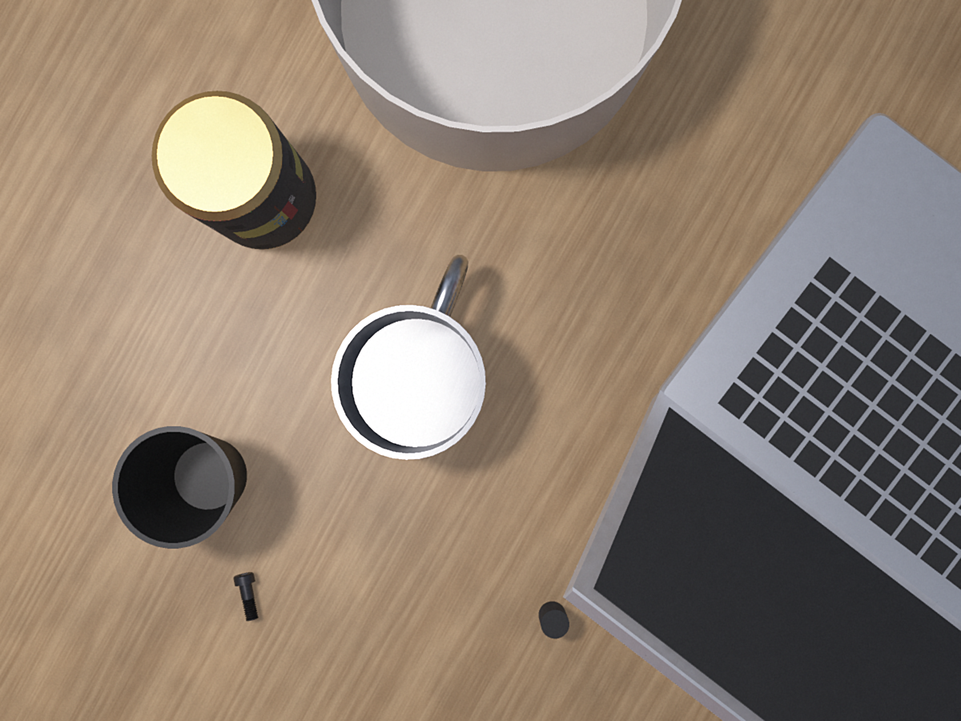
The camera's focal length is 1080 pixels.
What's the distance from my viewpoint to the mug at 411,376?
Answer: 0.658 meters
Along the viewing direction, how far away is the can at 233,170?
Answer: 0.542 meters
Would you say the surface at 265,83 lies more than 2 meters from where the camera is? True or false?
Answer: false
